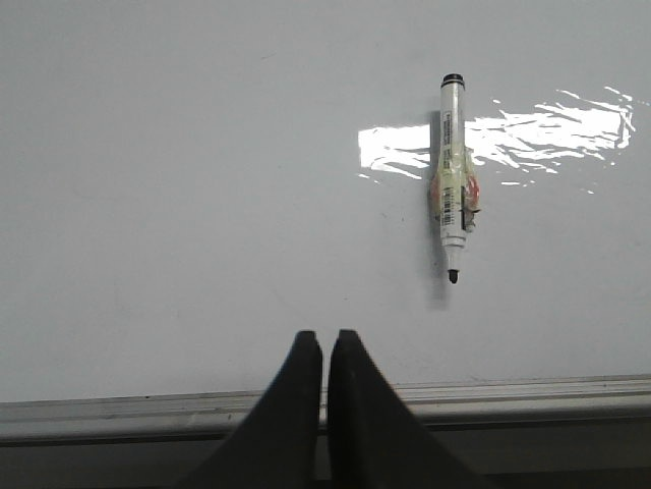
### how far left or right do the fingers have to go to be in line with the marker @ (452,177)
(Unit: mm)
78 mm right

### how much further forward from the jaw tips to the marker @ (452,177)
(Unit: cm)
19.2 cm

